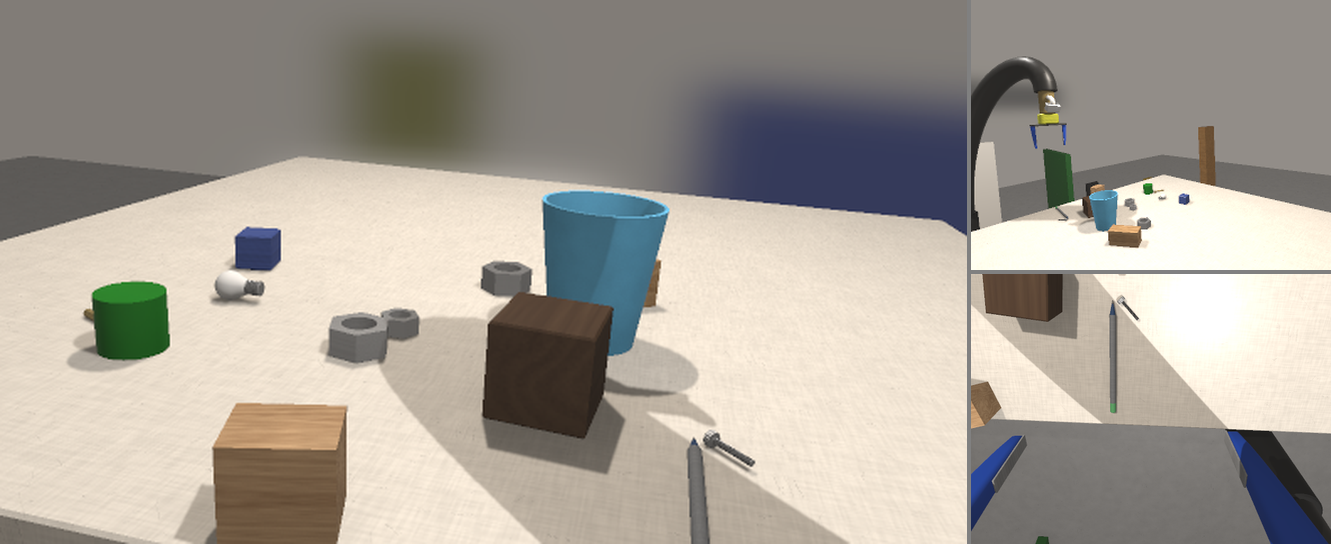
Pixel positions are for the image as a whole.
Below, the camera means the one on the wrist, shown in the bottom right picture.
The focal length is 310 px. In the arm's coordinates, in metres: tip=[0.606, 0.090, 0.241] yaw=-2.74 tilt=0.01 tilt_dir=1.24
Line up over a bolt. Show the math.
Bolt: pixel (1127, 307)
Going straight down, the gripper lands at: (1140, 319)
Gap right in the image ~ -0.014 m
Gap up in the image ~ 0.015 m
Image right, in the arm's axes = (cos(yaw), sin(yaw)) = (cos(-2.74), sin(-2.74)) = (-0.920, -0.391)
Image up, in the arm's axes = (-sin(yaw), cos(yaw)) = (0.391, -0.920)
Move = gap right * image right + gap up * image up = -0.014 * (-0.920, -0.391) + 0.015 * (0.391, -0.920) = (0.019, -0.008) m
New position = tip + move = (0.606, 0.090) + (0.019, -0.008) = (0.625, 0.082) m
Length of the move = sqrt(0.019**2 + (-0.008)**2) = 0.021 m
Already lined up (within 0.02 m)? 0.021 >= 0.02, so no
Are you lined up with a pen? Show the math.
Pen: pixel (1112, 358)
Going straight down, the gripper lands at: (1140, 319)
Gap right in the image ~ -0.035 m
Gap up in the image ~ -0.046 m
Image right, in the arm's axes = (cos(yaw), sin(yaw)) = (cos(-2.74), sin(-2.74)) = (-0.920, -0.391)
Image up, in the arm's axes = (-sin(yaw), cos(yaw)) = (0.391, -0.920)
Move = gap right * image right + gap up * image up = -0.035 * (-0.920, -0.391) + (-0.046) * (0.391, -0.920) = (0.014, 0.056) m
New position = tip + move = (0.606, 0.090) + (0.014, 0.056) = (0.620, 0.146) m
Length of the move = sqrt(0.014**2 + 0.056**2) = 0.058 m
Lined up (within 0.02 m)? 0.058 >= 0.02, so no
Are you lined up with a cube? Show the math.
Cube: pixel (1023, 295)
Going straight down, the gripper lands at: (1140, 319)
Gap right in the image ~ -0.110 m
Gap up in the image ~ 0.036 m
Image right, in the arm's axes = (cos(yaw), sin(yaw)) = (cos(-2.74), sin(-2.74)) = (-0.920, -0.391)
Image up, in the arm's axes = (-sin(yaw), cos(yaw)) = (0.391, -0.920)
Move = gap right * image right + gap up * image up = -0.110 * (-0.920, -0.391) + 0.036 * (0.391, -0.920) = (0.115, 0.010) m
New position = tip + move = (0.606, 0.090) + (0.115, 0.010) = (0.721, 0.100) m
Length of the move = sqrt(0.115**2 + 0.010**2) = 0.115 m
Lined up (within 0.02 m)? 0.115 >= 0.02, so no
